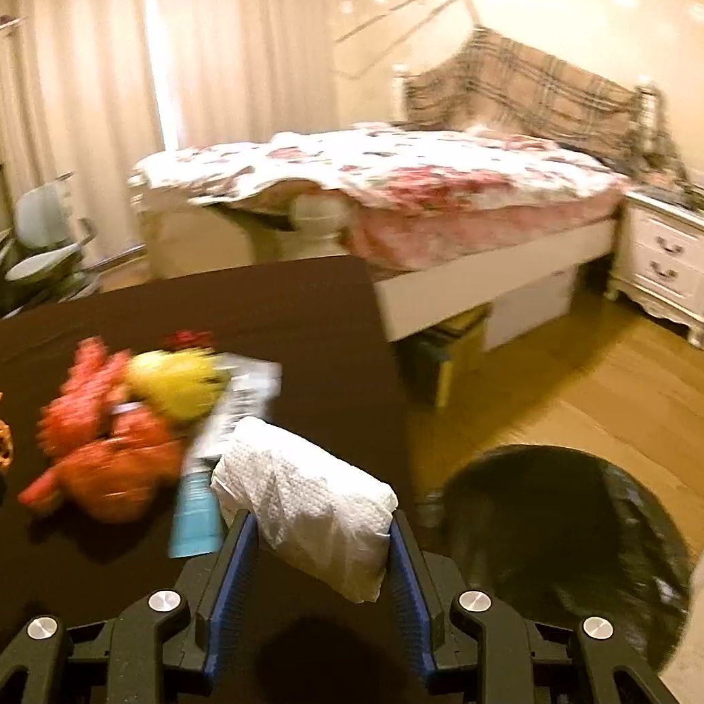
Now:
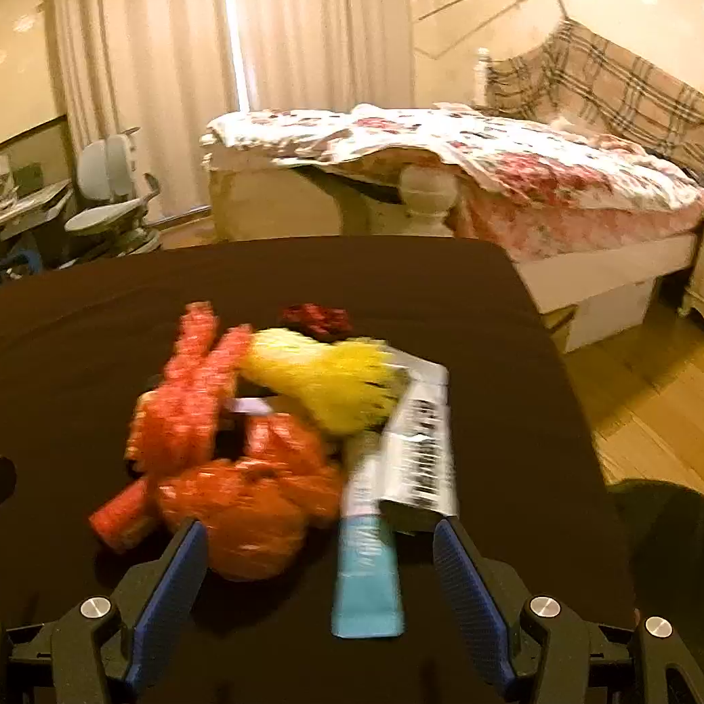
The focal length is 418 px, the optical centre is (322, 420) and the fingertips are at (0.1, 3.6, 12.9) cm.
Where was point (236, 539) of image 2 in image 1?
[102, 490]
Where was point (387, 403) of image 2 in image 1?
[214, 393]
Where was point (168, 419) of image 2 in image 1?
[62, 416]
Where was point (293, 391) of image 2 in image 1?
[148, 391]
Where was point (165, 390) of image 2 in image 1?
[62, 399]
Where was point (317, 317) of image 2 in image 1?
[186, 339]
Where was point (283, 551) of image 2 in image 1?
[138, 498]
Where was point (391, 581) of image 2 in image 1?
[212, 515]
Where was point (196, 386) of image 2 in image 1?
[84, 394]
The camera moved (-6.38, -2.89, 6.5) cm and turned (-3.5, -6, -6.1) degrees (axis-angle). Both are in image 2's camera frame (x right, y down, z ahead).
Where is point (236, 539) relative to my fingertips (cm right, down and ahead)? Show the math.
Same point in image 1: (102, 490)
Lens distortion: large, but it has little effect on this depth
Corrected for the turn = (102, 490) rotated by (3.5, 6, 6.1) degrees = (152, 441)
Shift in y = 441 - 539 = -98 px
Pixels from centre = 441 - 420 = 21 px
Depth = (focal length · move down - pixels from centre · move ahead) / shift = (418 · (-2.89) - 21 · 6.5) / (-98) = (-1208.02 - 136.5) / (-98) = -1344.52 / (-98) = 13.7 cm
Right of the camera ≈ -3.0 cm
Down from the camera ≈ 4.1 cm
Offset = (right, down, depth) - fingertips = (-3.0, 4.1, 13.7) - (0.1, 3.6, 12.9) = (-3.1, 0.5, 0.8) cm
Would closing now pinch that exact spot? maybe
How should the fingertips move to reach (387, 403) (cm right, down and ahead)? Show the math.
Same point in image 1: (214, 393)
Lens distortion: small
Corrected for the turn = (214, 393) rotated by (3.5, 6, 6.1) degrees = (264, 359)
Shift in x = 264 - 387 = -123 px
Pixels from centre = 264 - 322 = -58 px
Depth = (focal length · move right - pixels from centre · move ahead) / shift = (418 · (-6.38) - (-58) · 6.5) / (-123) = (-2666.84 - (-377)) / (-123) = -2289.84 / (-123) = 18.6 cm
Right of the camera = (x - centre x) · depth / focal length = (387 - 322) · 18.6 / 418 = 2.9 cm
Down from the camera = (y - centre y) · depth / focal length = (403 - 420) · 18.6 / 418 = -0.8 cm
Offset = (right, down, depth) - fingertips = (2.9, -0.8, 18.6) - (0.1, 3.6, 12.9) = (2.8, -4.4, 5.7) cm
Would closing now pinch that exact spot? no
